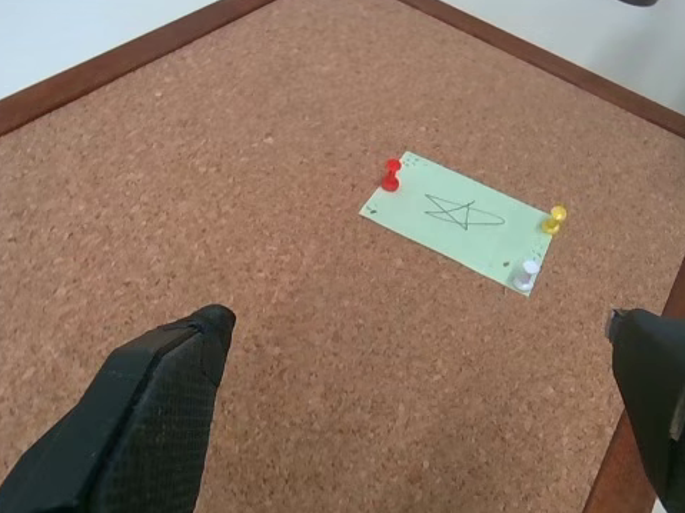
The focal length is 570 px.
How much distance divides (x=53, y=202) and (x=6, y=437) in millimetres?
93

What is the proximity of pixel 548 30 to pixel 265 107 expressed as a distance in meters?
0.229

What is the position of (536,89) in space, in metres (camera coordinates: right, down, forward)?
(0.108, -0.093, 0.313)

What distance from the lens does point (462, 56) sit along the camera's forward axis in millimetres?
324

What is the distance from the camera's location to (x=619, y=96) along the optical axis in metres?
0.315

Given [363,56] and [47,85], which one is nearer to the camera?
[47,85]

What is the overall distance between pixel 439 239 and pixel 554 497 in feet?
0.345

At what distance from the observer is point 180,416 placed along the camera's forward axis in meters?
0.081

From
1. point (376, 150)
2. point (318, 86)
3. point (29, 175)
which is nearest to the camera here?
point (29, 175)

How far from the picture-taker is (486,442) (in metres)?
0.176

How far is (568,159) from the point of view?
274mm

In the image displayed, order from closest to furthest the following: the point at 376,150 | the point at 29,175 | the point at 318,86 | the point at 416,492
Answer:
the point at 416,492
the point at 29,175
the point at 376,150
the point at 318,86

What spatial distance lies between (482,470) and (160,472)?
0.405ft

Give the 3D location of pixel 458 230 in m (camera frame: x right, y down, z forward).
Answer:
(0.048, -0.011, 0.233)

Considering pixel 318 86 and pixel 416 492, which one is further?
pixel 318 86

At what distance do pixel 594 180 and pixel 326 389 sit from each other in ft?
0.565

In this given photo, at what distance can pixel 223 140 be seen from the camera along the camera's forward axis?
251 millimetres

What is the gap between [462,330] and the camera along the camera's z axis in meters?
0.202

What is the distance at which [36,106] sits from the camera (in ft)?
0.817

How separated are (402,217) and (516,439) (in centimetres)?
9.9

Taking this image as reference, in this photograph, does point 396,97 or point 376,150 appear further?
point 396,97

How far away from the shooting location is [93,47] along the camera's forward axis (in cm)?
30.1

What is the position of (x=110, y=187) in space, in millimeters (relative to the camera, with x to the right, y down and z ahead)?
(-90, -27, 226)
